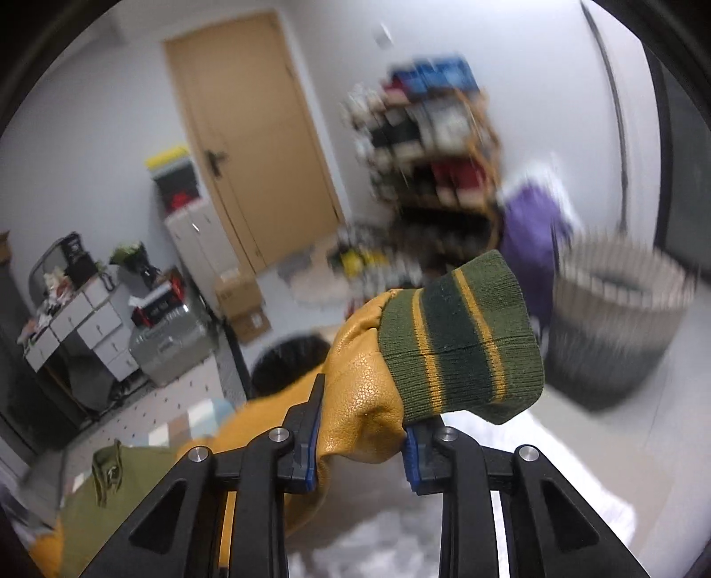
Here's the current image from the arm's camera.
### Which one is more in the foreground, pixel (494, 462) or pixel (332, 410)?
pixel (494, 462)

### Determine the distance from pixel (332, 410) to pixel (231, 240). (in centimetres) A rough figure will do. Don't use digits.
one hundred eighty centimetres

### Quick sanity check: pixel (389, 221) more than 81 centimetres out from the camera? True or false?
true

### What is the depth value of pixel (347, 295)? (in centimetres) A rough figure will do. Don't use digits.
one hundred thirty-one centimetres

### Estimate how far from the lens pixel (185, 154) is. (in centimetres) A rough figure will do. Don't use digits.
ninety-nine centimetres

